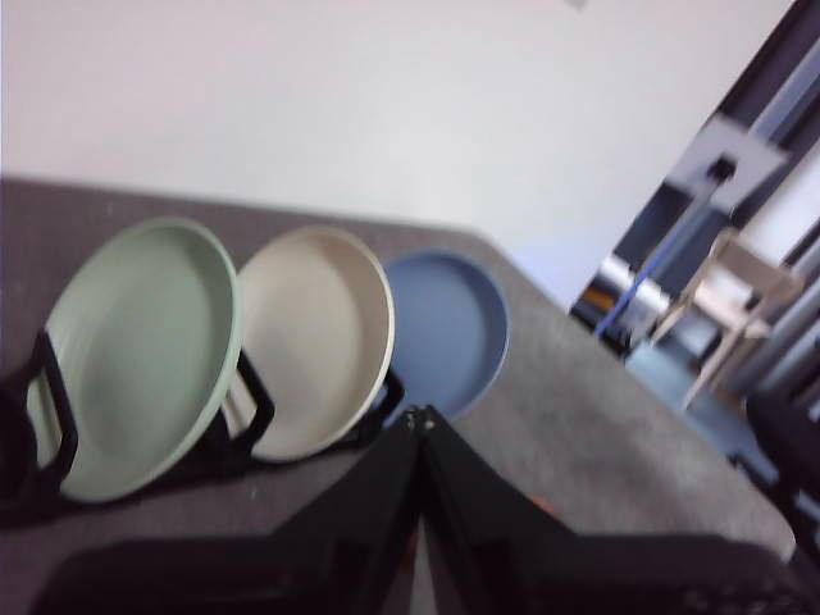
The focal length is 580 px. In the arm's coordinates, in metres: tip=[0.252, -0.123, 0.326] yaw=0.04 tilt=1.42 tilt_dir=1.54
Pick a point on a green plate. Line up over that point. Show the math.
Green plate: pixel (136, 354)
Where the gripper would land: below the picture
Gap right in the picture: about -0.122 m
Gap up in the picture: about 0.257 m
Picture right, in the arm's axes = (cos(yaw), sin(yaw)) = (cos(0.04), sin(0.04)) = (0.999, 0.040)
Picture up, in the arm's axes = (-sin(yaw), cos(yaw)) = (-0.040, 0.999)
Move = gap right * picture right + gap up * picture up = -0.122 * (0.999, 0.040) + 0.257 * (-0.040, 0.999) = (-0.132, 0.252) m
New position = tip + move = (0.252, -0.123) + (-0.132, 0.252) = (0.120, 0.129) m
Distance to move = sqrt((-0.132)^2 + 0.252^2) = 0.284 m
Lined up before the move (within 0.02 m)? 0.284 >= 0.02, so no
